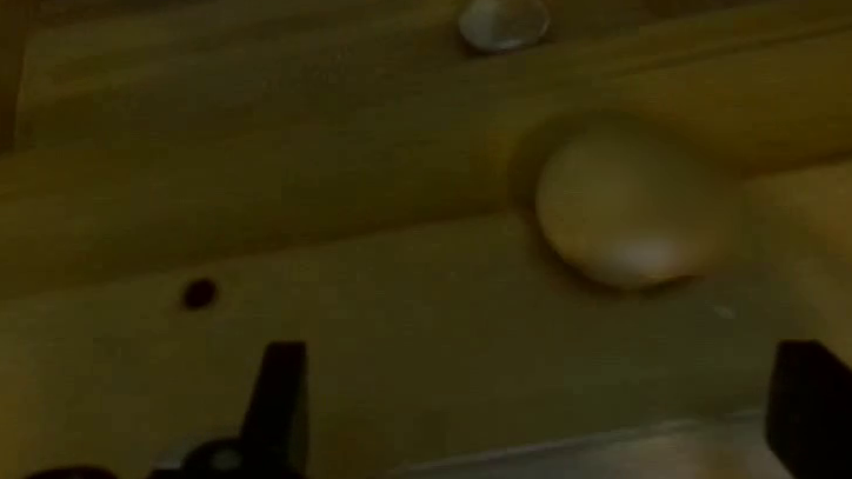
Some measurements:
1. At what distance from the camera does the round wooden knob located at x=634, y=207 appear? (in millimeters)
196 mm
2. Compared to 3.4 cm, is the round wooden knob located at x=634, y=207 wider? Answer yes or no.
yes
